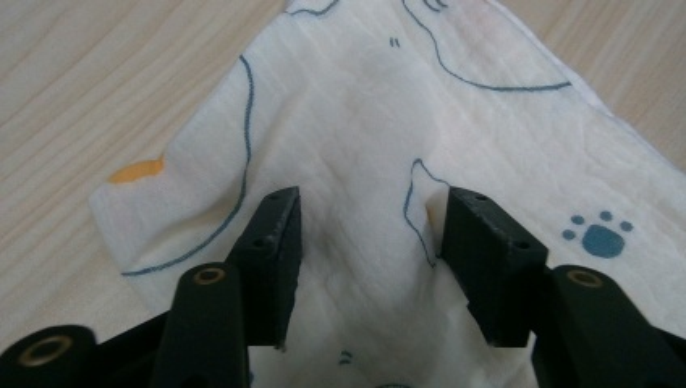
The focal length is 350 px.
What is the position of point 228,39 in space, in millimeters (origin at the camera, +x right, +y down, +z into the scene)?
(-44, -60, 135)

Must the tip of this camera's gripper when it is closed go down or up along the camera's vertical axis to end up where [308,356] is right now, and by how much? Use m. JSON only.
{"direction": "down", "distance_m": 0.033}

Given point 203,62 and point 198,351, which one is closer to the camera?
point 198,351

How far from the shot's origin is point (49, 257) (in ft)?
0.367

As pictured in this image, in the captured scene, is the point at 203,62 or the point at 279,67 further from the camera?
the point at 203,62

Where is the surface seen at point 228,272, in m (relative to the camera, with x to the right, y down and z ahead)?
(-0.021, 0.015, 0.065)

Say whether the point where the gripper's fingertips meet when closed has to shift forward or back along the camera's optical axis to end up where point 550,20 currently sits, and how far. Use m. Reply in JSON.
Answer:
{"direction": "forward", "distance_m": 0.024}

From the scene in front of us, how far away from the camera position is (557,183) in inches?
4.65

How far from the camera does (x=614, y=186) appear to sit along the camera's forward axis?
0.118 m

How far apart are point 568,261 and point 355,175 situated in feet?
0.216

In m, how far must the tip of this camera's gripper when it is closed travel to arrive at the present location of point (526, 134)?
0.061

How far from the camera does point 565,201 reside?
11.7 cm

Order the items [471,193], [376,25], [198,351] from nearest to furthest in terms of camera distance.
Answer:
[198,351], [471,193], [376,25]

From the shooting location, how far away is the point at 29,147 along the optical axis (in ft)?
0.402

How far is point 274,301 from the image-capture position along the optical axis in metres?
0.069

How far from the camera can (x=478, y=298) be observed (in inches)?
3.12

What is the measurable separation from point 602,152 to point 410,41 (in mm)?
78

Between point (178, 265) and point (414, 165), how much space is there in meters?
0.070

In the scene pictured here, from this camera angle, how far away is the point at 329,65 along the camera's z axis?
0.370 ft

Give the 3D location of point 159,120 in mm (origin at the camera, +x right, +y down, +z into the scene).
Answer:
(-66, -27, 126)

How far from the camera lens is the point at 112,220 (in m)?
0.114

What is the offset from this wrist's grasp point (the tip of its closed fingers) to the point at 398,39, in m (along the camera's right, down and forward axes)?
(0.009, -0.058, 0.001)

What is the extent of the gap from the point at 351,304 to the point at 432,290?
21 millimetres

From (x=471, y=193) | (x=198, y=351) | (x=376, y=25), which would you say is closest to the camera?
(x=198, y=351)

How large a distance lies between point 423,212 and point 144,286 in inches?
3.17

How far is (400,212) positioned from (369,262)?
0.053ft
